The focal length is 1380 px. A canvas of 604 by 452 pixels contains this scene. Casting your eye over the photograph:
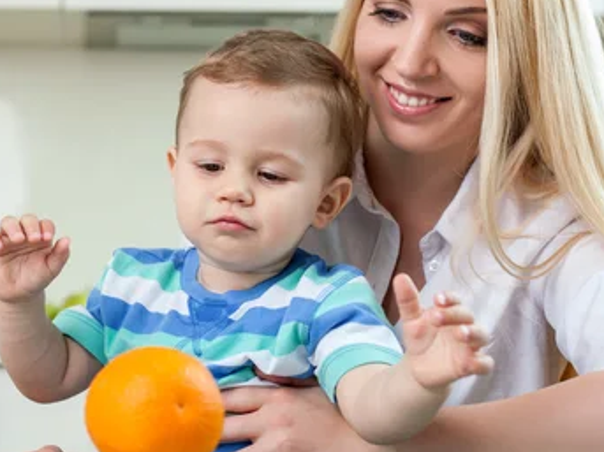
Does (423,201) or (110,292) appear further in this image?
(423,201)

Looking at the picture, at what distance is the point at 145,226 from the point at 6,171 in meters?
0.35

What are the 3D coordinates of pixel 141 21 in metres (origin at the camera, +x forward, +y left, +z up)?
(3.07, 0.36, 0.46)

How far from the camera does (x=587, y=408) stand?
1116 mm

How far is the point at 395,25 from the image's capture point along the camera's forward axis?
4.73 ft

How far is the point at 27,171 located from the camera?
10.7 ft

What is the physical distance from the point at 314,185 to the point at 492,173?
306mm

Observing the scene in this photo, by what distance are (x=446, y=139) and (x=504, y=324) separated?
203 mm

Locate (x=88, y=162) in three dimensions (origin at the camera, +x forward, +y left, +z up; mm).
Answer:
(3269, 506, 150)

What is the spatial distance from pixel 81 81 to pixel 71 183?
0.81 feet

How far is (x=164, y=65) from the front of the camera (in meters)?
3.30

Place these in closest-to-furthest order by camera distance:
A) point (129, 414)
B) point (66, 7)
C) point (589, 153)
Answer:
point (129, 414) → point (589, 153) → point (66, 7)

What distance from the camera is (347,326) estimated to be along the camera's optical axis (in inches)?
41.8

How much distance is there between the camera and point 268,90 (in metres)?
1.16

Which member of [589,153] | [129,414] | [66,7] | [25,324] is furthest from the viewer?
[66,7]

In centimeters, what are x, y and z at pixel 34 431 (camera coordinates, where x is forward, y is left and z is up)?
(266, 51, -40)

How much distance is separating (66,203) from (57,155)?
0.38 feet

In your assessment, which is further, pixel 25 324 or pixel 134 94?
pixel 134 94

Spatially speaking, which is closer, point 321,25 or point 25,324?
point 25,324

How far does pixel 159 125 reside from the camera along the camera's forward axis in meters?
3.28

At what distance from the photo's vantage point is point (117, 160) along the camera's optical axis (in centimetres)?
327

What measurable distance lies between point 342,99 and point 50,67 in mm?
2161

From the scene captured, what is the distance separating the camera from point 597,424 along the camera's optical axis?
110 cm
